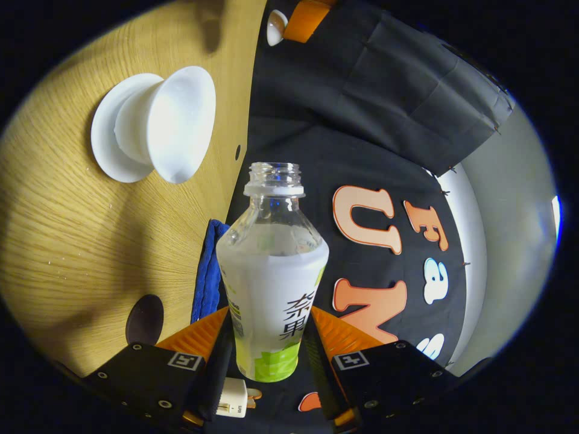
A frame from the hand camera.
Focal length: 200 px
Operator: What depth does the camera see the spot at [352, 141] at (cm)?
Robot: 80.3
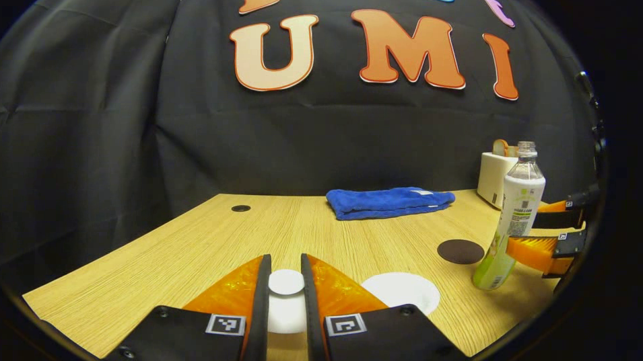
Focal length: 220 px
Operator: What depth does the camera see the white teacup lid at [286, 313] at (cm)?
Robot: 8.9
